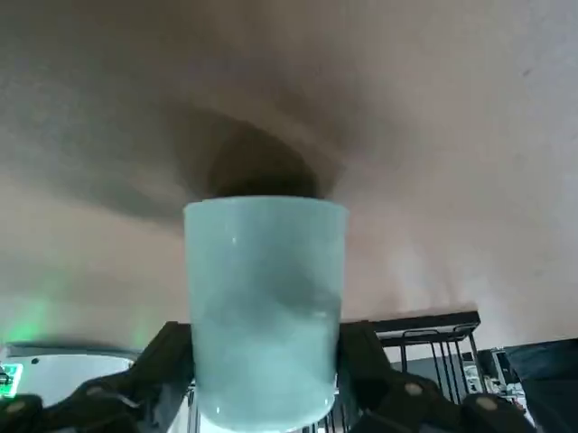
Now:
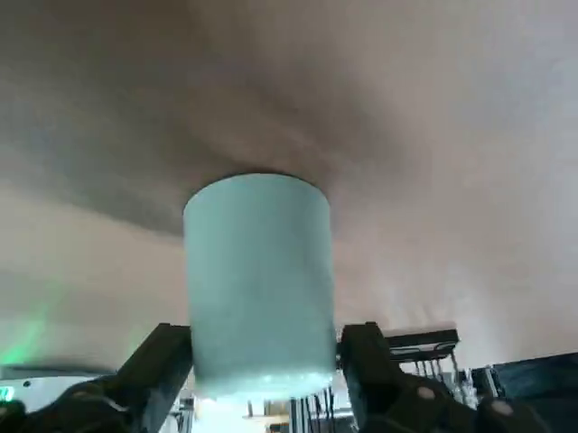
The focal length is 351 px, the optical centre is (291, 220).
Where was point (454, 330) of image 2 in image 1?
[475, 312]
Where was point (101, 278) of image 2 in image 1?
[100, 255]
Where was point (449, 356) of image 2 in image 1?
[467, 338]
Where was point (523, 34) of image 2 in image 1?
out of view
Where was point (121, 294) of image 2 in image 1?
[123, 272]
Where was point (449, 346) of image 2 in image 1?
[468, 328]
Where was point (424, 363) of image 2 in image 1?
[441, 344]
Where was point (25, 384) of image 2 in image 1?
[33, 361]
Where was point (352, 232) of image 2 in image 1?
[378, 204]
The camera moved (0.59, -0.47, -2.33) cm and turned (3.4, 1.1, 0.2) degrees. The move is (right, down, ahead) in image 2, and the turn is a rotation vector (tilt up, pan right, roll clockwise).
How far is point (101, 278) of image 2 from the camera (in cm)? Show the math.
Match in image 1: (100, 255)
Lens distortion: small
With the camera's turn undone = (100, 255) rotated by (-3.4, -1.1, -0.2) degrees = (90, 277)
Shift in x = 90 - 101 = -11 px
Pixels from centre = 90 - 291 = -201 px
Depth = (focal length · move right - pixels from centre · move ahead) / shift = (351 · 0.59 - (-201) · (-2.33)) / (-11) = (207.09 - 468.33) / (-11) = -261.24 / (-11) = 23.7 cm
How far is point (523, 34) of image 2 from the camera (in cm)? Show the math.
Match in image 1: out of view, so can't triangulate
Depth by eye ≈ 10.8 cm
